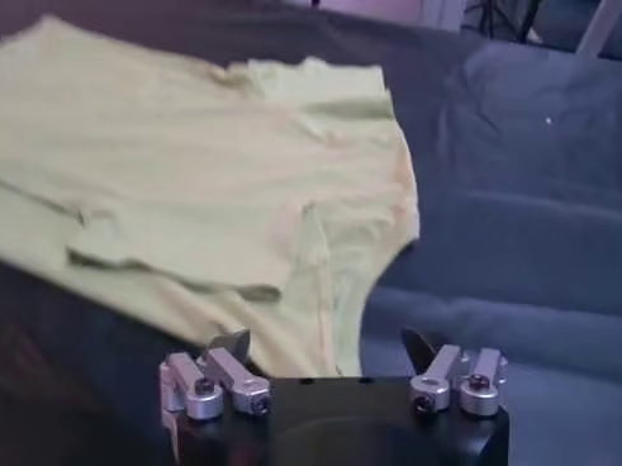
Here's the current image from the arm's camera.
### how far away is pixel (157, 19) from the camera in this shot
I'd estimate 0.722 meters.

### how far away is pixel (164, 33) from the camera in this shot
I'd estimate 0.682 meters.

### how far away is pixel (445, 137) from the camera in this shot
I'd estimate 0.464 meters.

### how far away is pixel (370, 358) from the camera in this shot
I'd estimate 0.291 meters.

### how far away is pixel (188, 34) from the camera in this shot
I'd estimate 0.674 meters.

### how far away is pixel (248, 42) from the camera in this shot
I'd estimate 0.647 meters.

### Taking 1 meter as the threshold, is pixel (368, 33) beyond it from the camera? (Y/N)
N

